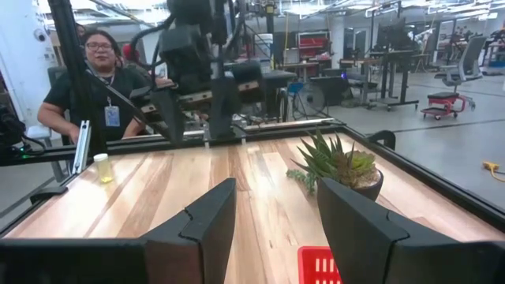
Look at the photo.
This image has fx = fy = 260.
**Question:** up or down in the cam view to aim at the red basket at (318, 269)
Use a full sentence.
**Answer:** In my own camera frame, to point at the red basket I have to go down.

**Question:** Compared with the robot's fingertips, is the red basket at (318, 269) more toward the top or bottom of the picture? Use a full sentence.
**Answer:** The red basket at (318, 269) is nearer the bottom of the picture than the robot's fingertips.

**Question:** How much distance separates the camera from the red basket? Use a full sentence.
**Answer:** The distance from the camera to the red basket is 26.1 centimeters.

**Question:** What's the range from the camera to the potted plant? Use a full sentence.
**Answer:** The distance from the camera to the potted plant is 37.6 centimeters.

